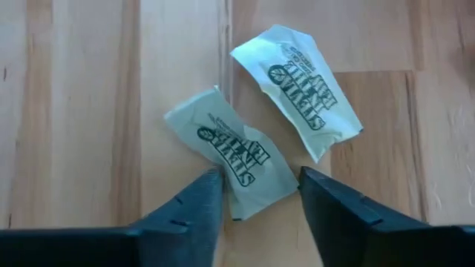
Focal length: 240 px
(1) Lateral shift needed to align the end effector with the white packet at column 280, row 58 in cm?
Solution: 0.6 right
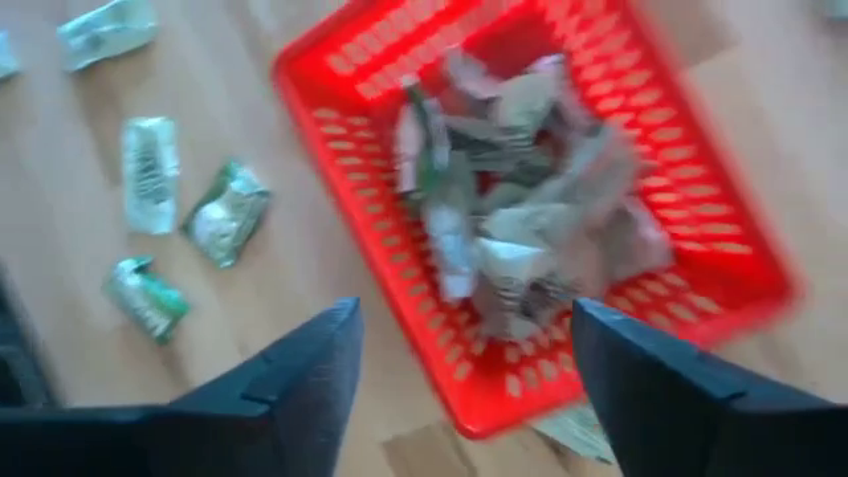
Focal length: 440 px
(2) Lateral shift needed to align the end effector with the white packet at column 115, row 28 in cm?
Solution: 17.9 left
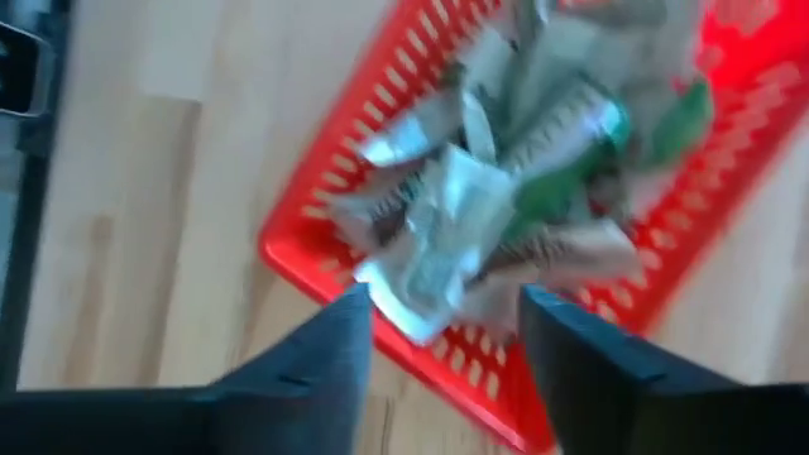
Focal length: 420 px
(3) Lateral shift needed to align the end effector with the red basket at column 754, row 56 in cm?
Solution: 9.7 right
